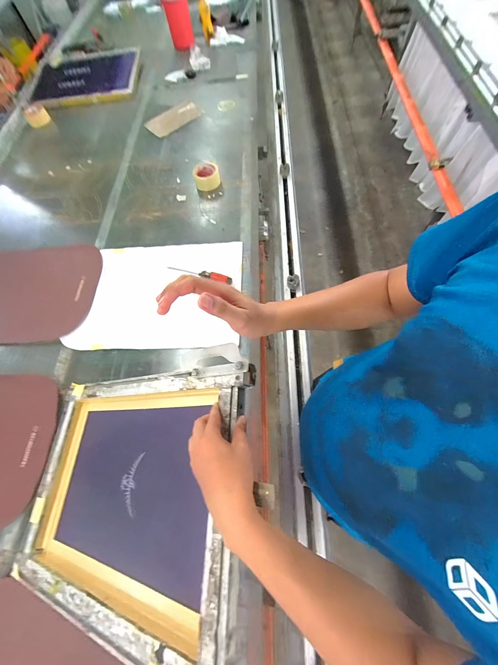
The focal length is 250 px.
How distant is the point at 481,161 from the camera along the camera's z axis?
108.3 cm

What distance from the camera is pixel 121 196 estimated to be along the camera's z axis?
0.957 m

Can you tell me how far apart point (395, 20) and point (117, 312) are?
8.884 feet

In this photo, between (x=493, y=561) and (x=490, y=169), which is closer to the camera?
(x=493, y=561)

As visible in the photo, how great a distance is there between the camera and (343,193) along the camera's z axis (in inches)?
71.52

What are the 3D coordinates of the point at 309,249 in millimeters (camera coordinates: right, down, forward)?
(425, -581, 1724)

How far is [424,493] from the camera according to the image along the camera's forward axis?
0.206 metres

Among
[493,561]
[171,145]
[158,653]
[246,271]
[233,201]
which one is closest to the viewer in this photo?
[493,561]

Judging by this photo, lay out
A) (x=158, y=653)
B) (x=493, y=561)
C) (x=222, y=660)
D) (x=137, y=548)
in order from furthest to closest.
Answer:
1. (x=137, y=548)
2. (x=158, y=653)
3. (x=222, y=660)
4. (x=493, y=561)

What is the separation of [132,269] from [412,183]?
5.894 ft

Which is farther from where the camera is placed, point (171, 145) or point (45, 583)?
point (171, 145)

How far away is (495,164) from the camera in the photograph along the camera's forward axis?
1054 mm

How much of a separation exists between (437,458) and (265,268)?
113.7 centimetres

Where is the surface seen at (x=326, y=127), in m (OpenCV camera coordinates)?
(0.674, -1.766, 2.123)

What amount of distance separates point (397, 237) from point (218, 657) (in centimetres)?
200.8

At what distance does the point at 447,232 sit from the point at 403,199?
1.763 m

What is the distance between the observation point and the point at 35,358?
2.406 feet

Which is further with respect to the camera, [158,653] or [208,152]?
[208,152]

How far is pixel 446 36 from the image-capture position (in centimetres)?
111.4

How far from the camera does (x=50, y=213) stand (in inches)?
37.72

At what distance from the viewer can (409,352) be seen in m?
0.243

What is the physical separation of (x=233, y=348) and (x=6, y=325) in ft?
2.649

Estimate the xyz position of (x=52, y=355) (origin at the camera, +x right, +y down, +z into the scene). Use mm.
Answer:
(-586, 69, 730)
